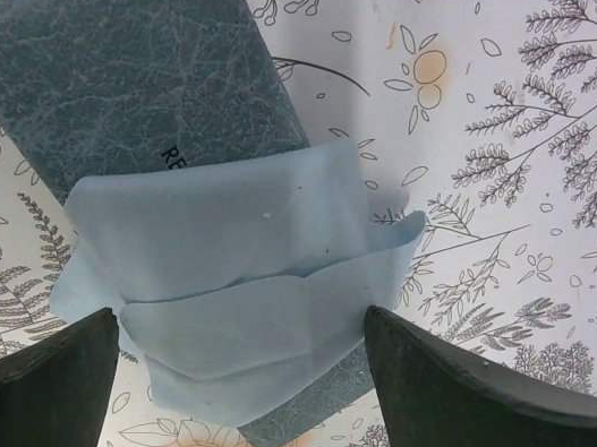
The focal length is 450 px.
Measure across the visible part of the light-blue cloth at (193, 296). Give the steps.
Physical size ≈ 12.7 cm
Opposite edges: (59, 316), (406, 266)
Apparent size = √((406 − 59)² + (316 − 266)²) = 351 px
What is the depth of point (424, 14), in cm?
14.9
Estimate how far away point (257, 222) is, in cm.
12.4
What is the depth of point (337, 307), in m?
0.144
